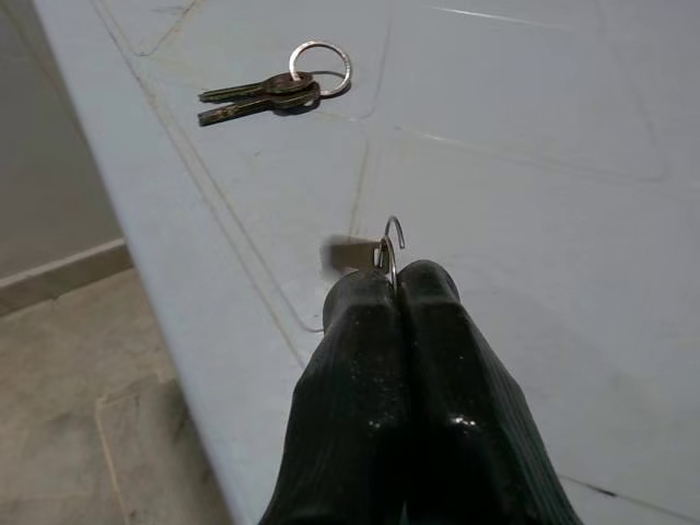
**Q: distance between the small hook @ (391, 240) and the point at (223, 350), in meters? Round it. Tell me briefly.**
Straight-line distance, the small hook @ (391, 240) to the point at (223, 350): 0.06 meters.

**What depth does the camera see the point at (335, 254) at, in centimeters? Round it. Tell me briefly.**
The point at (335, 254) lies at roughly 13 centimeters from the camera.

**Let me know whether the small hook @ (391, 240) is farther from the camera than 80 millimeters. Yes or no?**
Yes

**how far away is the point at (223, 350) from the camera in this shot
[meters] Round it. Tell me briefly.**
Looking through the camera, the point at (223, 350) is about 0.11 meters away.

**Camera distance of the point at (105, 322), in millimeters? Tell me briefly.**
Relative to the camera, the point at (105, 322) sits at a depth of 905 millimeters.

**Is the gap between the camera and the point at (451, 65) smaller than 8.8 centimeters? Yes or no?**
No

